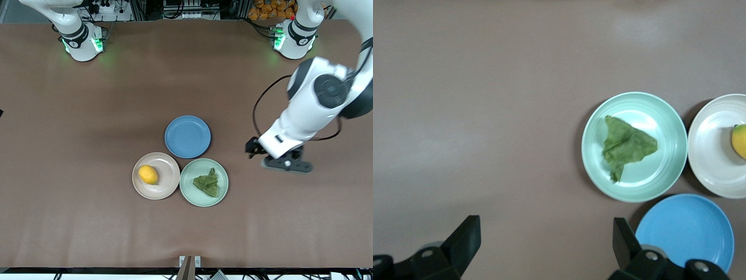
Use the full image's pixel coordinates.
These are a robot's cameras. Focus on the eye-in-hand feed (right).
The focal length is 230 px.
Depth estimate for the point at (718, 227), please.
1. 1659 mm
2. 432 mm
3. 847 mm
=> 2
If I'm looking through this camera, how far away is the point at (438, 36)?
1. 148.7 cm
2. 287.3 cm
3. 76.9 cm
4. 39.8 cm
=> 4
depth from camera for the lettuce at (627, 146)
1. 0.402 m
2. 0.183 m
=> 1
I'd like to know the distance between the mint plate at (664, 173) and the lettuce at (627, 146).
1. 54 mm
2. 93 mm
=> 2
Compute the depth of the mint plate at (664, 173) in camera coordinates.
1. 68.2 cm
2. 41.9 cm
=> 2
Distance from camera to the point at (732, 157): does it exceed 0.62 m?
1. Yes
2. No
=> 2
